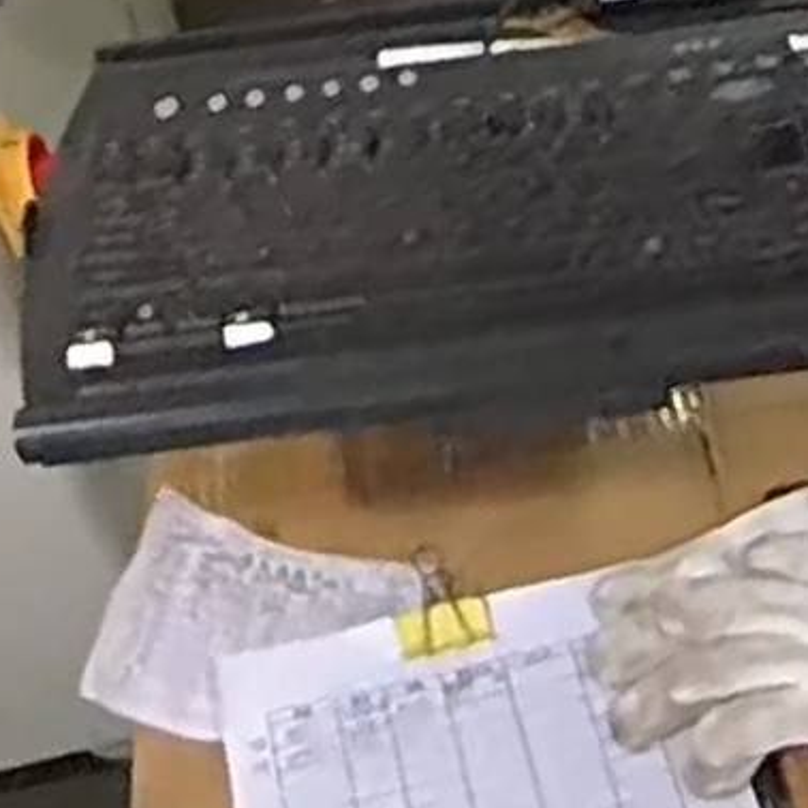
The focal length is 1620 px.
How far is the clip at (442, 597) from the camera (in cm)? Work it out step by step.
Endpoints: (430, 548), (430, 659)
Real size: about 5.1 cm
Size in the image = 659 - 548 = 111 px
Distance from the camera = focal length * real size / size in the image = 1620 * 5.1 / 111 = 74.4 cm
